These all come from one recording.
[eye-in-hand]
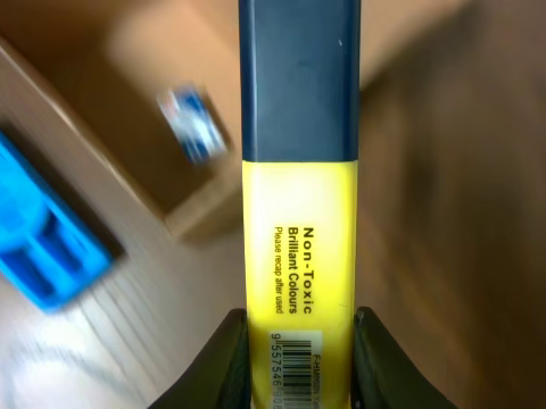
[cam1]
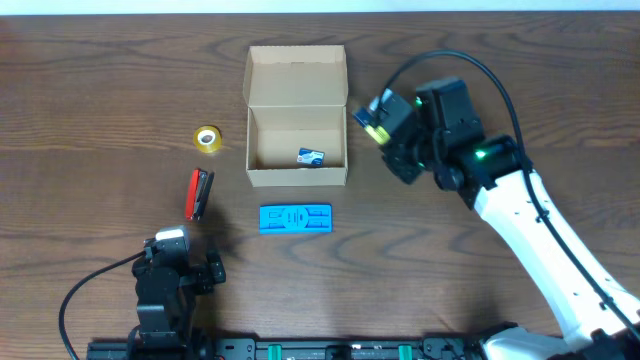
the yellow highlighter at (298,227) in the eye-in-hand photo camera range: 75 mm.
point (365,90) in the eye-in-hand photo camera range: 316 mm.
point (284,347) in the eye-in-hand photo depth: 78 mm.
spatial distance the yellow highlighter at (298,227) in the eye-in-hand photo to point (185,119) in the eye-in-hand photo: 232 mm.
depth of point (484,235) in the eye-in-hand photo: 301 mm.
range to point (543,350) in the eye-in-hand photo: 287 mm.
